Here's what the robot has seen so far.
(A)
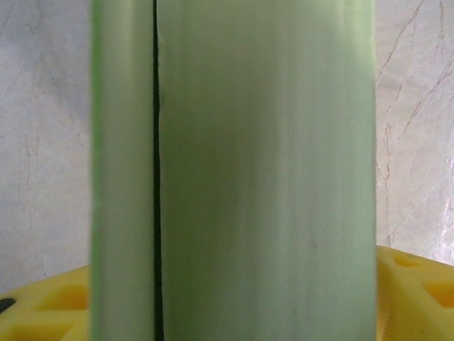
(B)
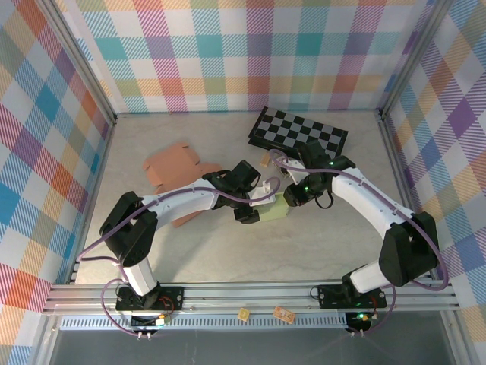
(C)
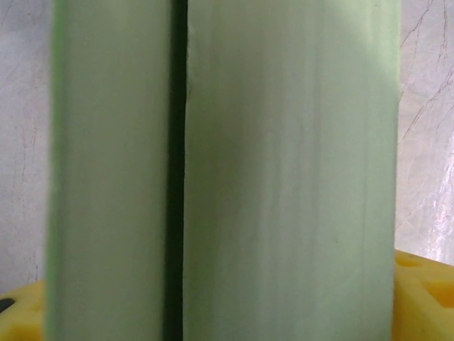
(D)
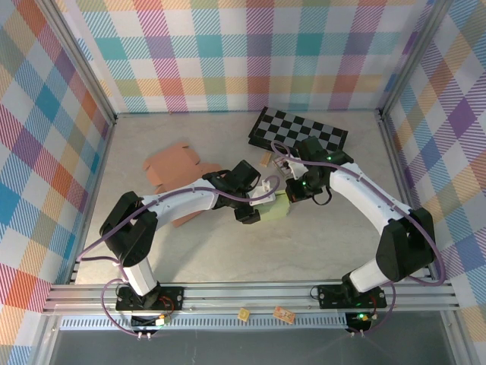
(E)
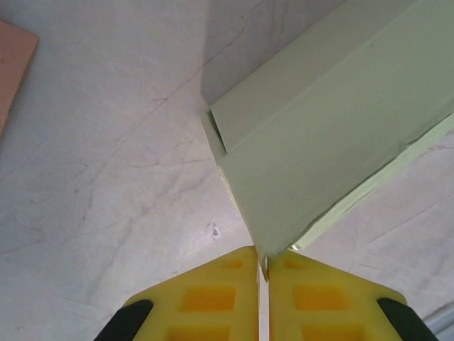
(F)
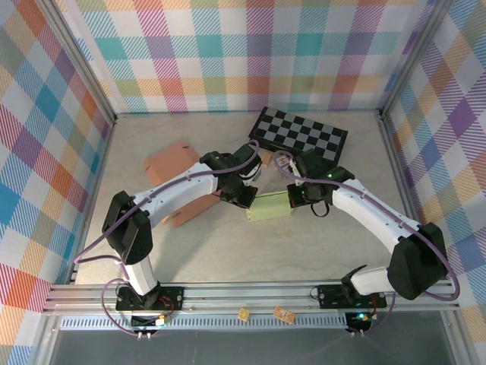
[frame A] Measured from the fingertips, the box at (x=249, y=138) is 4.8cm away.
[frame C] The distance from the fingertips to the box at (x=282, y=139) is 4.8cm.
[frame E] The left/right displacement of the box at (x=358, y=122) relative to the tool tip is 2.7cm to the right.
